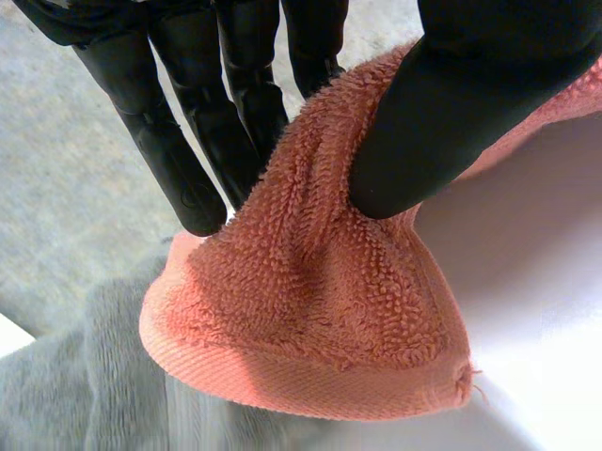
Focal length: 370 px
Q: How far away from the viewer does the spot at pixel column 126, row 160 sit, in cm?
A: It's 58.5 cm away.
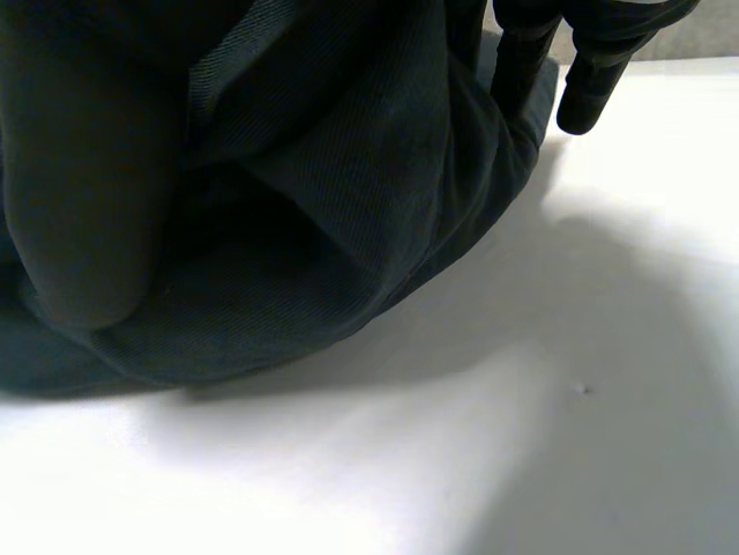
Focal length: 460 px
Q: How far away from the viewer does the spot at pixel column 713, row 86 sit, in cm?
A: It's 36.1 cm away.
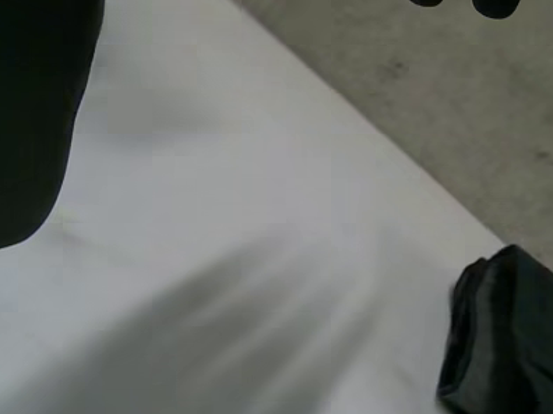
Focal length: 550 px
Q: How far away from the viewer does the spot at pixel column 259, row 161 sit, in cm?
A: It's 42.3 cm away.
